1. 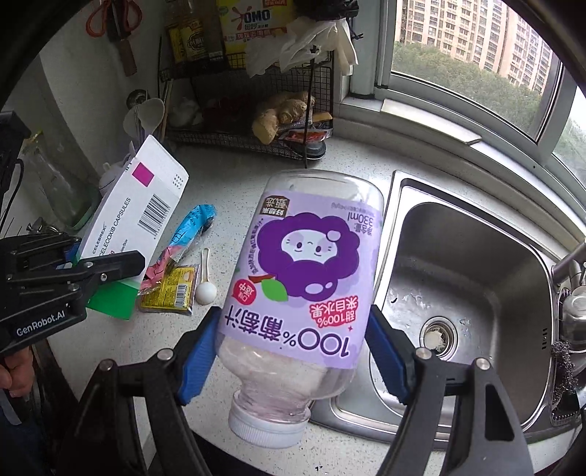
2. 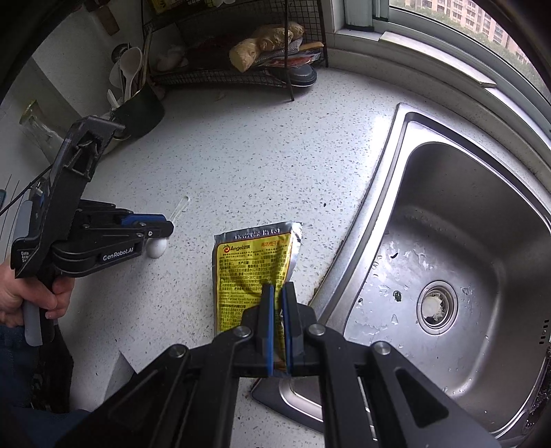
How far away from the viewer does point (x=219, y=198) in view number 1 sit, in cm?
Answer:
around 35.6 centimeters
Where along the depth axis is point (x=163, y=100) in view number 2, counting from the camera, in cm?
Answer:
around 36.9 centimeters
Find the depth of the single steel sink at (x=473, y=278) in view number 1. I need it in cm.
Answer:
around 41.2 centimeters
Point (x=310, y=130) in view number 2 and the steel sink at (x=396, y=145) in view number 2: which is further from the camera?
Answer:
point (x=310, y=130) in view number 2
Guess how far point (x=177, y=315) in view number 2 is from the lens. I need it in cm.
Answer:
around 18.3 centimeters
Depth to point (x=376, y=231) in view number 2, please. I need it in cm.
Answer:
around 18.4 centimeters
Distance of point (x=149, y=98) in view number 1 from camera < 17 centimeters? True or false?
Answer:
false
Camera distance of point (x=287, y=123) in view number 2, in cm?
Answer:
around 25.2 centimeters
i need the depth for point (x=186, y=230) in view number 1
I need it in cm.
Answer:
around 27.9 centimeters
